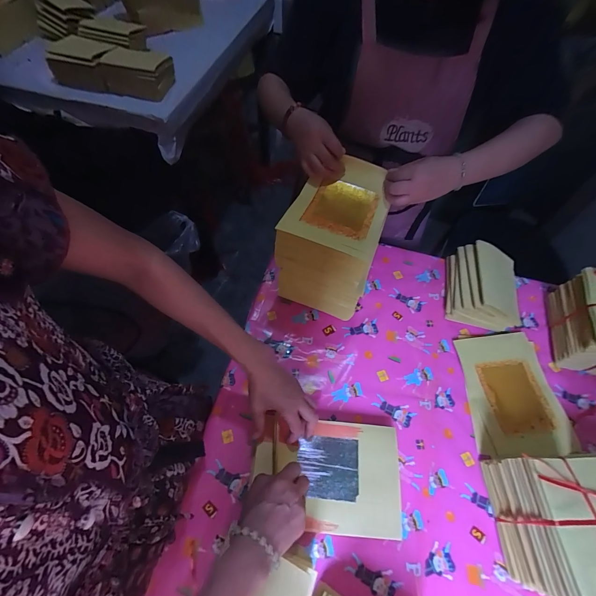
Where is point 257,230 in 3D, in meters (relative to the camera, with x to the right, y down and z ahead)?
(-0.223, -0.369, 1.713)

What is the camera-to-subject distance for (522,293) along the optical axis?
707mm

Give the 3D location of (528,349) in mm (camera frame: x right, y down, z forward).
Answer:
(480, 107, 646)

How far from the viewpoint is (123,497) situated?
26.7 centimetres

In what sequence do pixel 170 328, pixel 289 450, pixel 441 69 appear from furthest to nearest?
pixel 170 328 > pixel 441 69 > pixel 289 450

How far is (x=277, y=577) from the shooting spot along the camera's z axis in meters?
0.381

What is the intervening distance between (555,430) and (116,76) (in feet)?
4.377

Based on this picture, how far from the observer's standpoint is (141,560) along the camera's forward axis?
1.138 ft

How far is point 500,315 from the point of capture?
23.97 inches

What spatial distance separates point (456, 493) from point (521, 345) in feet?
1.073

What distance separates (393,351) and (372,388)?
3.71 inches

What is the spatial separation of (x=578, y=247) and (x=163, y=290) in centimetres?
152.7

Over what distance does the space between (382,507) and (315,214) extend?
0.489 metres

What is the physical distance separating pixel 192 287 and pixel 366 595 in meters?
0.513

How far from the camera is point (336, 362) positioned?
2.044 feet

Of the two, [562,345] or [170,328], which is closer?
[562,345]

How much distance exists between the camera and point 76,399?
0.227 meters

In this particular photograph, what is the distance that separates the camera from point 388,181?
22.07 inches

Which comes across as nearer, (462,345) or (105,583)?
(105,583)

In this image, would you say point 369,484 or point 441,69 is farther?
point 441,69

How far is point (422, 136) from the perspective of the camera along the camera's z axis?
0.639 m

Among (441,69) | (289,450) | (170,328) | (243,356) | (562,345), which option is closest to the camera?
(243,356)

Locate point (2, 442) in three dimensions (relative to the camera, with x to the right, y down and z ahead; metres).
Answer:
(-0.164, 0.080, 0.172)
